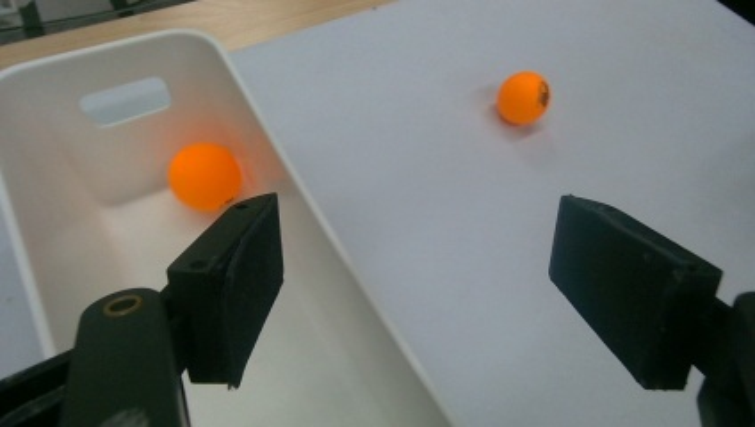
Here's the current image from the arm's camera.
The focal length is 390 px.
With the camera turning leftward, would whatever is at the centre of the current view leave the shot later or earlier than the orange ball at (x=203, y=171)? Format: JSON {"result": "earlier"}
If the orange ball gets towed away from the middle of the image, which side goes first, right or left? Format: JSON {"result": "left"}
